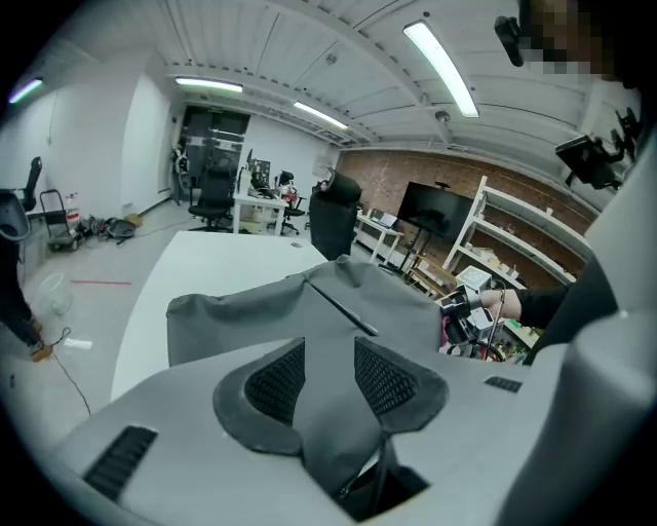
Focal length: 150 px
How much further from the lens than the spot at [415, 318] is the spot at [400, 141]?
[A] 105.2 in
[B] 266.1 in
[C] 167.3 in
A
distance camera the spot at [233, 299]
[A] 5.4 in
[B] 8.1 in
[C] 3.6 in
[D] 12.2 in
B
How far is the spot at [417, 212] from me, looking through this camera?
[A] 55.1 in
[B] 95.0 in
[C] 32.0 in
B
